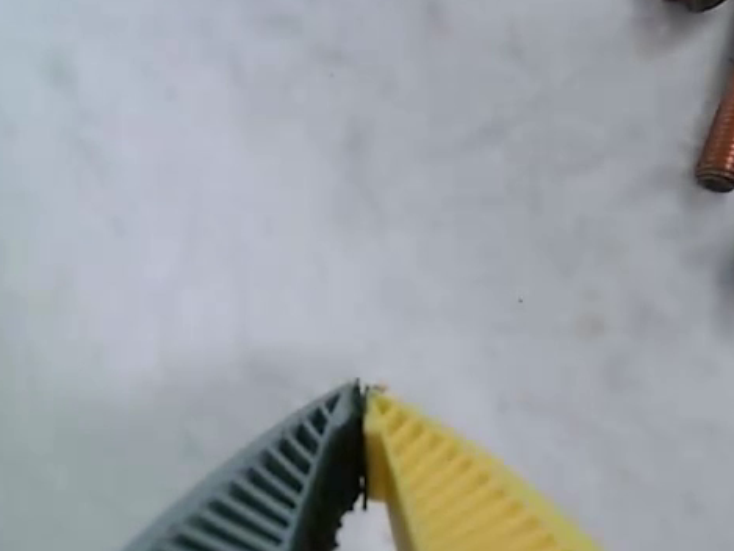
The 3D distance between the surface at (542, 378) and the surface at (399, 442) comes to 4.8 cm.
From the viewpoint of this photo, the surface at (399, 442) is 11.7 cm away.
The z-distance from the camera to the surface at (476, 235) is 16.0 cm.
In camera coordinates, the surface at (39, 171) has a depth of 17.5 cm.
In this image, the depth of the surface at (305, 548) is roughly 9.8 cm.
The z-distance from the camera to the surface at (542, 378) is 15.2 cm.
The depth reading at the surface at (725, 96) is 15.7 cm.
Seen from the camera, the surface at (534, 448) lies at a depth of 14.9 cm.
